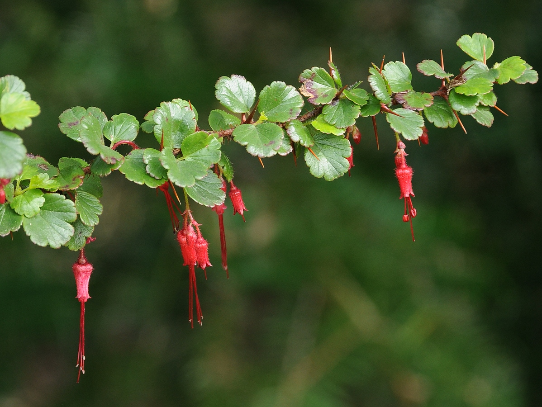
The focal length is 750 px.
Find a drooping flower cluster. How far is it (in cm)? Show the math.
Pixel: (405, 183)
Edges: (398, 141), (413, 240)
Size in the image = sqrt((413 - 398)**2 + (240 - 141)**2) = 100 px
Physical size ~ 3.2 cm
Distance = focal length * physical size / size in the image = 750 * 3.2 / 100 = 24.0 cm
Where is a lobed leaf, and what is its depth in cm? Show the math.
Pixel: (51, 222)
Edges: (35, 243), (68, 199)
Size in the image = sqrt((68 - 35)**2 + (243 - 199)**2) = 55 px
Physical size ~ 1.6 cm
Distance = focal length * physical size / size in the image = 750 * 1.6 / 55 = 21.8 cm
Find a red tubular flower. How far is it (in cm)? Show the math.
Pixel: (83, 298)
Edges: (78, 381), (83, 248)
Size in the image = sqrt((83 - 78)**2 + (381 - 248)**2) = 133 px
Physical size ~ 4.1 cm
Distance = focal length * physical size / size in the image = 750 * 4.1 / 133 = 23.1 cm
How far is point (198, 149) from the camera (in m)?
0.21
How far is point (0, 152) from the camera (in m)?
0.19
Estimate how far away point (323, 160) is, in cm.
22.8
